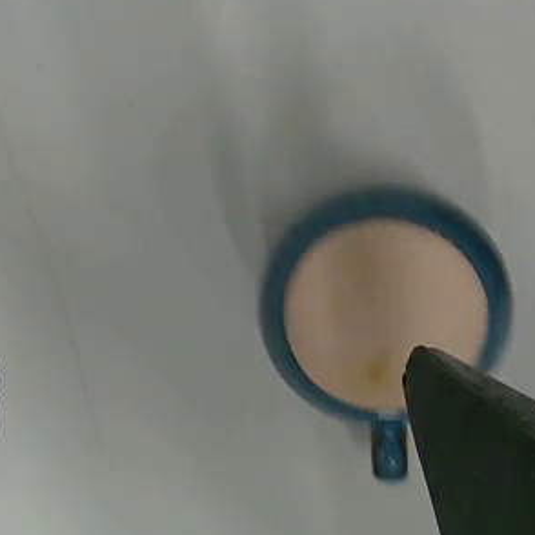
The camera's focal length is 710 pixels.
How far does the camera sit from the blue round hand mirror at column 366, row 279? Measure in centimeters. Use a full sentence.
The estimated depth of the blue round hand mirror at column 366, row 279 from the camera is 22.3 centimetres.
